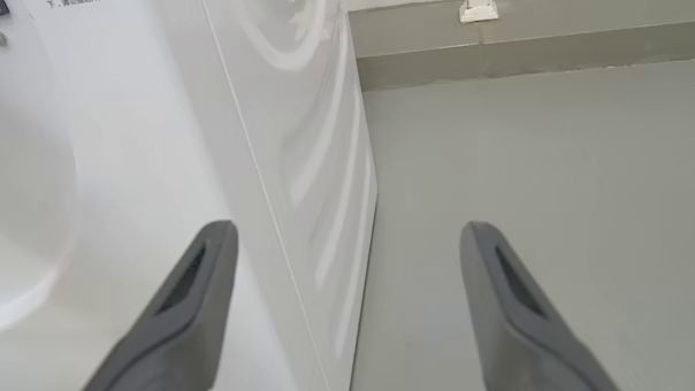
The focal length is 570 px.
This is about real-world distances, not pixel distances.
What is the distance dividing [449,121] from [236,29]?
65.3 cm

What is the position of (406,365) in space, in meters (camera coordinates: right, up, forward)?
(0.060, -0.176, 0.606)

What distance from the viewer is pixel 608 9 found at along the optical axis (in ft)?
3.275

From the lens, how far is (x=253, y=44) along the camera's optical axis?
1.157ft

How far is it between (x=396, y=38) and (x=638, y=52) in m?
0.417

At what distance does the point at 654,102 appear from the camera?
2.874 ft

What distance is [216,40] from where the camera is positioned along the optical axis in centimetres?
30.1

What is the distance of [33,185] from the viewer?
0.344 meters

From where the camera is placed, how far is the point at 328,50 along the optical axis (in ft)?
1.800

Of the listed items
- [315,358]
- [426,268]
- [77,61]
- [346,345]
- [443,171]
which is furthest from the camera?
[443,171]

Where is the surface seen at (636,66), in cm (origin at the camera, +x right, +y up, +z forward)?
(49.2, 22.1, 95.7)

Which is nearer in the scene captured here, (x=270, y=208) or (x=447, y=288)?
(x=270, y=208)

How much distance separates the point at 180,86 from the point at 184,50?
1.8 cm

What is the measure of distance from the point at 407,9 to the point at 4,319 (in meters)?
0.934

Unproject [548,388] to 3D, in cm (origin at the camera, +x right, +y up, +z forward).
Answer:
(2.5, -2.4, 7.2)

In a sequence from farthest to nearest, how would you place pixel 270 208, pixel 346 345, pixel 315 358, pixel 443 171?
pixel 443 171, pixel 346 345, pixel 315 358, pixel 270 208

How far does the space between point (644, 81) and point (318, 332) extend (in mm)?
741

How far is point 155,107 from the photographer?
0.889 ft

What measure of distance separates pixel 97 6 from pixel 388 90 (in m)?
0.846

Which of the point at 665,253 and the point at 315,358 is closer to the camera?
the point at 315,358

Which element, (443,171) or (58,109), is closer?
(58,109)

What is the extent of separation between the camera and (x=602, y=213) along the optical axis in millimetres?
720

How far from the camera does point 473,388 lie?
0.572 meters
